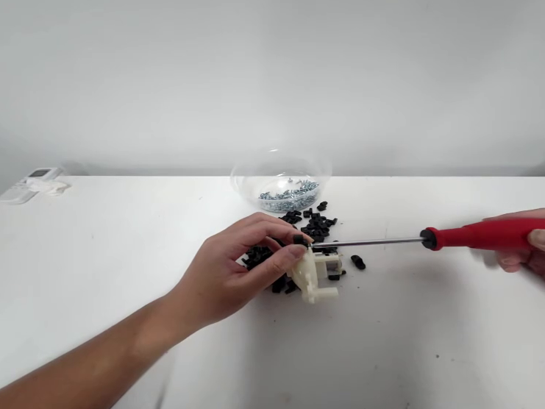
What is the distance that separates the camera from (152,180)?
1.471 ft

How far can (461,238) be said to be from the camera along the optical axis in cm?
18.0

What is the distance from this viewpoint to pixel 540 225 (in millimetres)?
174

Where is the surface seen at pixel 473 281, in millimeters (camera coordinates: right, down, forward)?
(208, 107, 224)

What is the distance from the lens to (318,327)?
225 millimetres

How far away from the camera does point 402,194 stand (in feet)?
1.042

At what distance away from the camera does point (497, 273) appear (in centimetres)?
22.6

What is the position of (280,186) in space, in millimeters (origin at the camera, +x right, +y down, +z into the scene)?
(14, -40, 372)

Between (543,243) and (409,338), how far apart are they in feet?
0.503

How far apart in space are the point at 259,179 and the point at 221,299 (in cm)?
26.2

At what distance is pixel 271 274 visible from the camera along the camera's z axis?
7.33 inches

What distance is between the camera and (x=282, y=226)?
0.211 meters

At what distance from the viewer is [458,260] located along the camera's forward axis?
0.245 metres

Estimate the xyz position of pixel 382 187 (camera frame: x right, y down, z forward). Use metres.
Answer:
(0.164, -0.033, 0.333)

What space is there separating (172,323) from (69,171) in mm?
668

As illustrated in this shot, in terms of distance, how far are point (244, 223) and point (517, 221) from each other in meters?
0.236
